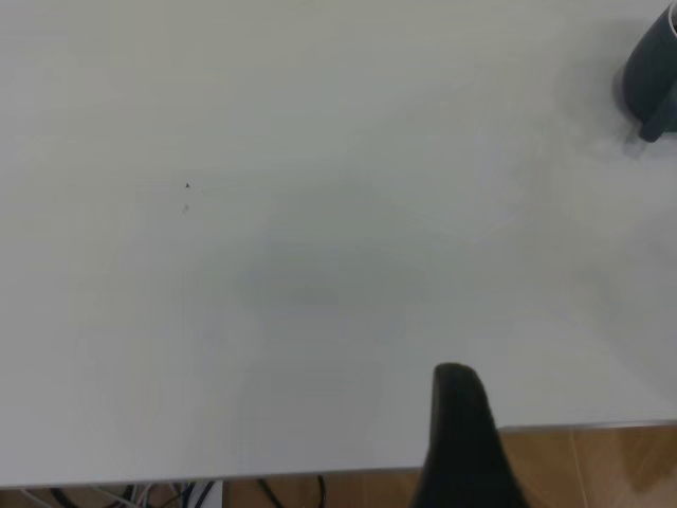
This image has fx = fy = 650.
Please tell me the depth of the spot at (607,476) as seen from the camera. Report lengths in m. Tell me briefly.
Around 1.351 m.
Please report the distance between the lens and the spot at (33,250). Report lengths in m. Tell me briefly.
It's about 0.502 m away.
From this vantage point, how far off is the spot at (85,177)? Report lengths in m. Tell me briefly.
It's 0.529 m away.
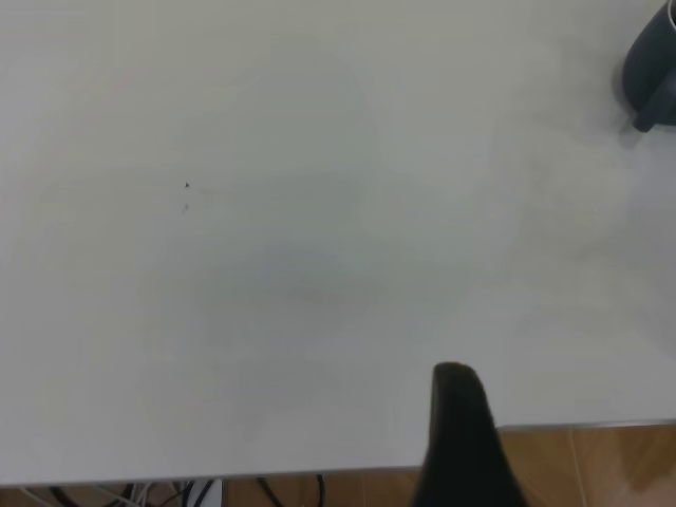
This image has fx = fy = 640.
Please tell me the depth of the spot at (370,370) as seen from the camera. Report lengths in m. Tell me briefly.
Around 0.476 m.
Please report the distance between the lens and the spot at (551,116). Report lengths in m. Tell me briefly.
It's about 0.570 m away.
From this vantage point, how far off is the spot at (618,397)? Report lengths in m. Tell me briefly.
It's 0.476 m away.
